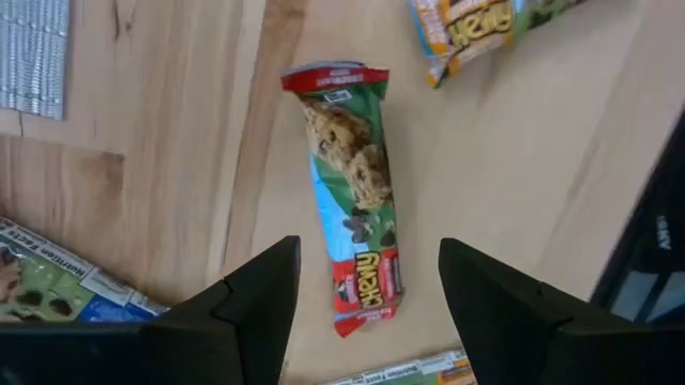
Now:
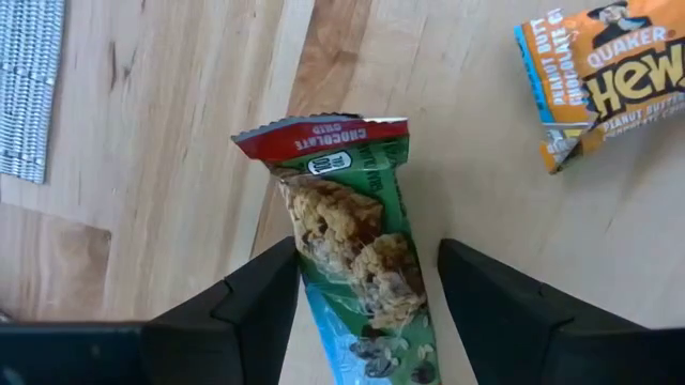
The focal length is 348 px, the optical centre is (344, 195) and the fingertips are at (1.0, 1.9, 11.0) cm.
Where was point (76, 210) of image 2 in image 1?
[92, 140]
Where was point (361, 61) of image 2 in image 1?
[307, 15]
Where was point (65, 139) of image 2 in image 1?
[79, 81]
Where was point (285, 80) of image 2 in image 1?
[254, 30]
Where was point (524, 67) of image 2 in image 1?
[413, 20]
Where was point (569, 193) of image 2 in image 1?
[447, 103]
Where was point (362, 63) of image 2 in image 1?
[308, 17]
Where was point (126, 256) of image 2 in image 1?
[139, 175]
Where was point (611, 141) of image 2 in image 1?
[465, 66]
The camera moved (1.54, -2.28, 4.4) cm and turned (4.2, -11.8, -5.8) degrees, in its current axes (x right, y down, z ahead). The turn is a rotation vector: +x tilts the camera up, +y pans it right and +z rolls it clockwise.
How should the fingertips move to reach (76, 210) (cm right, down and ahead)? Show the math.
In image 1: (92, 140)
Lens distortion: small
Corrected for the turn = (92, 140) rotated by (-4.2, 11.8, 5.8) degrees = (195, 152)
Parallax in x = 195 - 76 = 119 px
Pixels from centre = 195 - 344 = -149 px
Depth = (focal length × move right - pixels from centre × move ahead) / parallax = (348 × 1.54 - (-149) × 4.4) / 119 = (535.92 - (-655.6)) / 119 = 1191.52 / 119 = 10.0 cm
Right of the camera = (x - centre x) × depth / focal length = (76 - 344) × 10.0 / 348 = -7.7 cm
Down from the camera = (y - centre y) × depth / focal length = (210 - 195) × 10.0 / 348 = 0.4 cm
From the fingertips = (right, down, depth) - fingertips = (-7.7, 0.4, 10.0) - (1.0, 1.9, 11.0) = (-8.7, -1.5, -1.0) cm
If I closed now, would that point be between the fingertips? no
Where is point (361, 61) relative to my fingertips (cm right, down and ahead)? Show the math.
In image 1: (307, 15)
Lens distortion: small
Corrected for the turn = (307, 15) rotated by (-4.2, 11.8, 5.8) degrees = (395, 46)
Parallax in x = 395 - 361 = 34 px
Pixels from centre = 395 - 344 = 51 px
Depth = (focal length × move right - pixels from centre × move ahead) / parallax = (348 × 1.54 - 51 × 4.4) / 34 = (535.92 - 224.4) / 34 = 311.52 / 34 = 9.2 cm
Right of the camera = (x - centre x) × depth / focal length = (361 - 344) × 9.2 / 348 = 0.4 cm
Down from the camera = (y - centre y) × depth / focal length = (61 - 195) × 9.2 / 348 = -3.5 cm
From the fingertips = (right, down, depth) - fingertips = (0.4, -3.5, 9.2) - (1.0, 1.9, 11.0) = (-0.6, -5.4, -1.8) cm
If I closed now, would that point be between the fingertips? no
